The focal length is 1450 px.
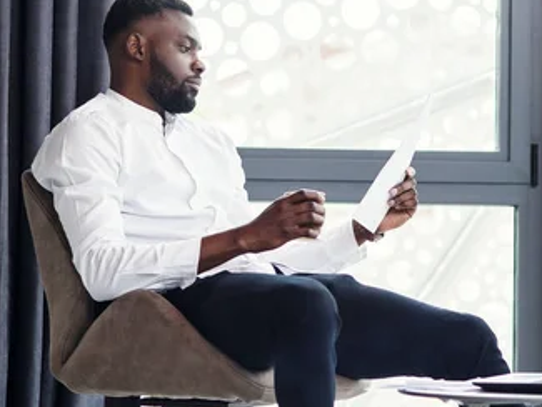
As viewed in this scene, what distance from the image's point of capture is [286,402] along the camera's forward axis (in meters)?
2.24

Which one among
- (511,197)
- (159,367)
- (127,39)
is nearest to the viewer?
(159,367)

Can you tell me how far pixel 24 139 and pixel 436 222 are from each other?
1.04 metres

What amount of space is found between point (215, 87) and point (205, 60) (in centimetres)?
7

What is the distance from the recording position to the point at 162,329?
242 centimetres

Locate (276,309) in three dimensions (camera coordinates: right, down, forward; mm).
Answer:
(8, 172, 2355)

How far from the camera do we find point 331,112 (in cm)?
363

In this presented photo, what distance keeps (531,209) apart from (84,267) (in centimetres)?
147

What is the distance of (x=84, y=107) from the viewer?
8.92 ft

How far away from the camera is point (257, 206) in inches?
141

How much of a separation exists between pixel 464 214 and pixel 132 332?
55.0 inches

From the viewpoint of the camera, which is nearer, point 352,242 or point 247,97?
point 352,242

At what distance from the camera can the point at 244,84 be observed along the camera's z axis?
3616 mm

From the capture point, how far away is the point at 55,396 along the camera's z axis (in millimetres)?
3350

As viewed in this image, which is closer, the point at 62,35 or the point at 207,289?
the point at 207,289

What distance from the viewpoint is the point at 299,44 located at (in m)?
3.63

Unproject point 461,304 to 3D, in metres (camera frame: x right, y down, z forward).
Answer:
(0.48, 0.26, 3.67)

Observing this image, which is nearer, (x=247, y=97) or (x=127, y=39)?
(x=127, y=39)

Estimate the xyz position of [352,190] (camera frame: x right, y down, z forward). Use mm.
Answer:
(201, -31, 3553)

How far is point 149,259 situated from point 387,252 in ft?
4.24

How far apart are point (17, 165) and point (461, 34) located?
1168mm

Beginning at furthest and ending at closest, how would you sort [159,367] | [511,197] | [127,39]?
[511,197] → [127,39] → [159,367]

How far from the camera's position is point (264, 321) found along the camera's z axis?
7.77 ft
